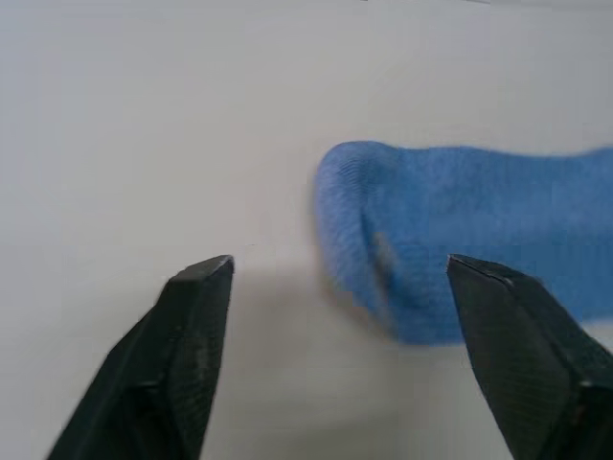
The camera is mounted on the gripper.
> Compare the depth of the surface at (589, 338) and the surface at (318, 255); which is closer to the camera?
It looks like the surface at (589, 338) is nearer.
> How much larger is the depth of the surface at (389, 157) than that of the surface at (506, 408)?
Around 8.1 cm, I think.
> Tell me how far into the scene the surface at (512, 164) sits, measured from the camera.
Roughly 17.2 cm from the viewpoint.
> the depth at the surface at (501, 174)?
Maybe 16.7 cm.
> Distance, the surface at (506, 408) to the surface at (501, 174)?
Approximately 12.2 cm.
> How far do you reckon the surface at (318, 255) is from the surface at (389, 157)?
About 5.1 cm.
> At what distance from the camera does the surface at (531, 218) appear?
About 16.3 cm from the camera.
> In the actual world, the surface at (589, 338) is how far from the surface at (531, 218)?
About 11.5 cm, straight-line.
